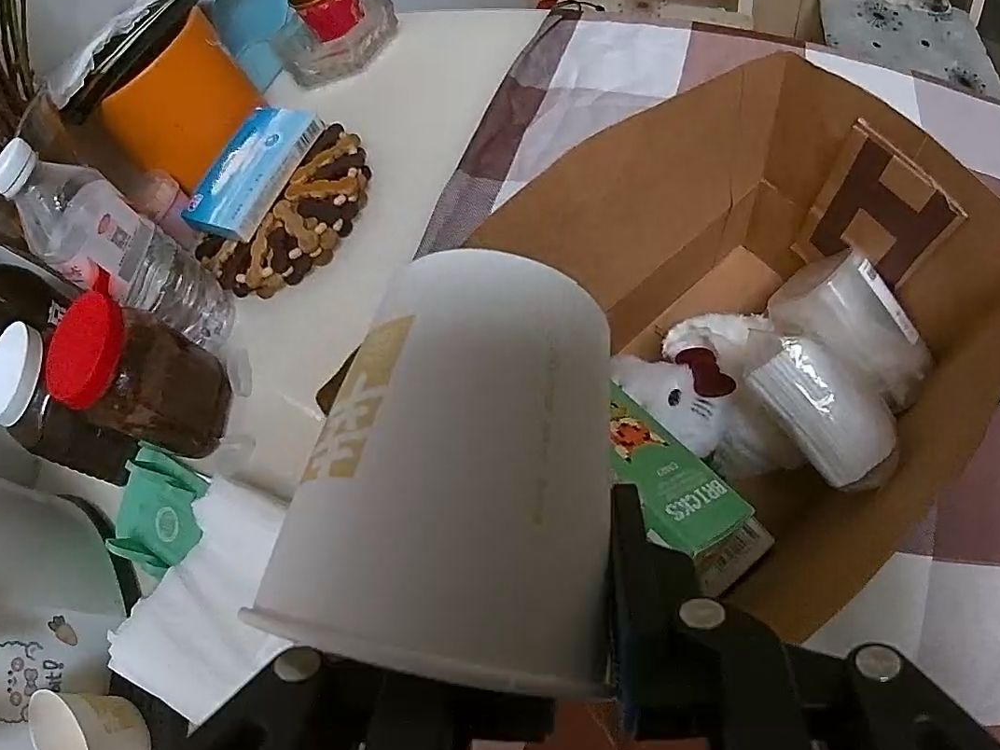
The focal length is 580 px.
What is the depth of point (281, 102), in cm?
47.9
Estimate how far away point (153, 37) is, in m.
0.317
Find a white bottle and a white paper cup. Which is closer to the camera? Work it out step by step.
White bottle: at (116, 243), depth ≈ 25.8 cm
White paper cup: at (442, 546), depth ≈ 7.4 cm
Compare the depths: 7.4 < 25.8
Closer to the camera: white paper cup
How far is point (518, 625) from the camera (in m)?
0.071
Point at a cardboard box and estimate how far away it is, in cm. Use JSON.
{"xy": [675, 213], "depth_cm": 25.8}
